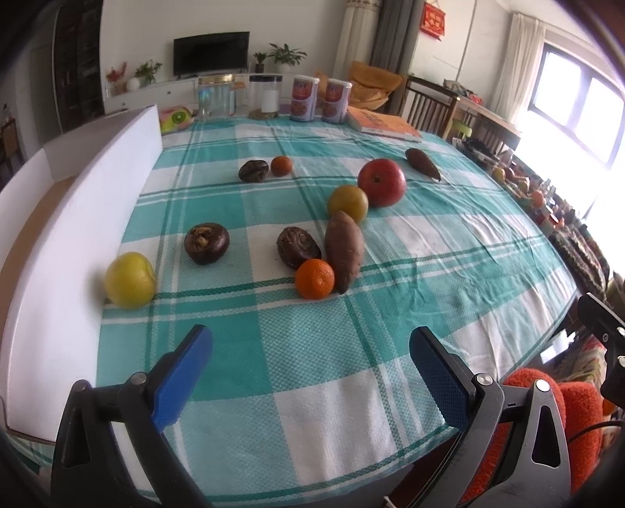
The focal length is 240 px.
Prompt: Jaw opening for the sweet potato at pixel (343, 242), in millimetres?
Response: I'd say 36 mm.

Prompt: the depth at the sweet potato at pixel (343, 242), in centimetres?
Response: 21.8 cm or so.

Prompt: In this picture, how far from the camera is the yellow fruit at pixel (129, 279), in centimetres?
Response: Approximately 15.1 cm.

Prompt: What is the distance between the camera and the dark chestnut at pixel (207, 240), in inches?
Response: Approximately 8.1 in.

